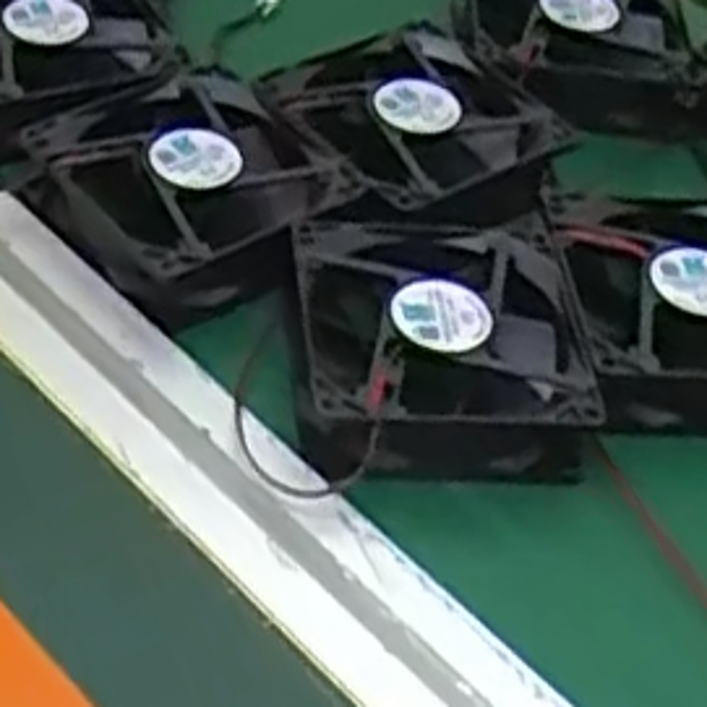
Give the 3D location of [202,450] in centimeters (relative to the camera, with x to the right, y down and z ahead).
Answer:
(-4.2, 2.7, 41.5)

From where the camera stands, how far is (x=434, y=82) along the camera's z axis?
515 millimetres

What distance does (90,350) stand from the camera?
43.4cm

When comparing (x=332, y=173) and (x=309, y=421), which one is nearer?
(x=309, y=421)

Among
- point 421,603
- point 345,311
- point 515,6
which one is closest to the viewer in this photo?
point 421,603

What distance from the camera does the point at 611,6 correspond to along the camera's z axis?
1.869ft

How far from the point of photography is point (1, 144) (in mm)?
483

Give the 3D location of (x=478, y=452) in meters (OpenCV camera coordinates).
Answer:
(0.034, 0.027, 0.421)

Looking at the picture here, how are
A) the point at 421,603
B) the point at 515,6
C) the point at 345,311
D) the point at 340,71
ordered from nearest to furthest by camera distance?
1. the point at 421,603
2. the point at 345,311
3. the point at 340,71
4. the point at 515,6

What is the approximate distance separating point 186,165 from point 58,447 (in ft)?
0.555

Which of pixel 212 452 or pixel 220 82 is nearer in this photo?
pixel 212 452

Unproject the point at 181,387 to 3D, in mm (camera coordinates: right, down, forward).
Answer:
(-49, 10, 427)

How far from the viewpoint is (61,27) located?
0.515 metres

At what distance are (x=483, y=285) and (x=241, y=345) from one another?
7.5 centimetres

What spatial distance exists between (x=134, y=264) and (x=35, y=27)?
0.114 m

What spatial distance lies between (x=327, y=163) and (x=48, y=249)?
91 mm

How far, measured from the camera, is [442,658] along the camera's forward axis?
0.384 metres

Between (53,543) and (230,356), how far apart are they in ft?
0.620

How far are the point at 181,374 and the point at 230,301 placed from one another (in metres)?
0.038

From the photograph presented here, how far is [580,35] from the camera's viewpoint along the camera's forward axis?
0.561 m

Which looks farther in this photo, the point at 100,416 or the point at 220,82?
the point at 220,82

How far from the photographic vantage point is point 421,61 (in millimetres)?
522

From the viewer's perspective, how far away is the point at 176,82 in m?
0.503
